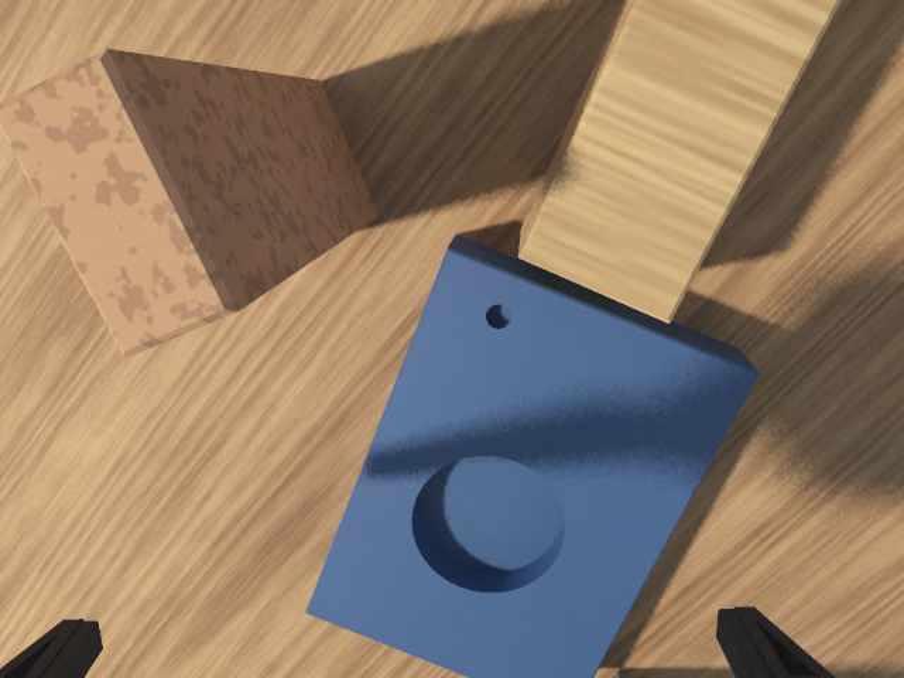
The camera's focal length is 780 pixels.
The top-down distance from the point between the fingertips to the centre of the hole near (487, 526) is 1.1 centimeters.
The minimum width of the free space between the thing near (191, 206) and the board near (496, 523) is 1.5 centimeters.
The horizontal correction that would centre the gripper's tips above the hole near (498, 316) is 3.8 centimeters.
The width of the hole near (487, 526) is 3.0 centimeters.
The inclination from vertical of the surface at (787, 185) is 90 deg.
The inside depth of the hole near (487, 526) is 0.7 centimeters.
